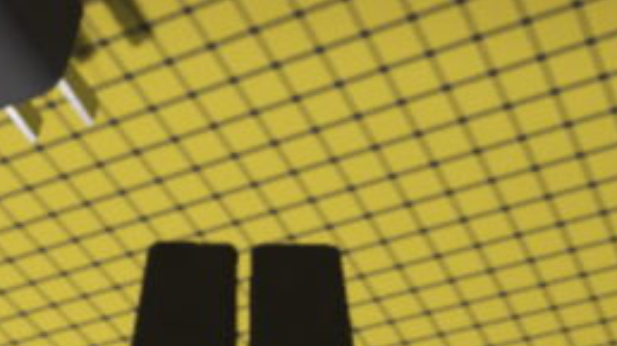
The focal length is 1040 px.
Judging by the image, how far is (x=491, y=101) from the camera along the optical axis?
212 millimetres

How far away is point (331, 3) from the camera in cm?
19.6

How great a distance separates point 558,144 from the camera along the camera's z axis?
8.66 inches

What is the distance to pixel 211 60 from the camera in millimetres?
206

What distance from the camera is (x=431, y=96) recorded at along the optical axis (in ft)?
0.694
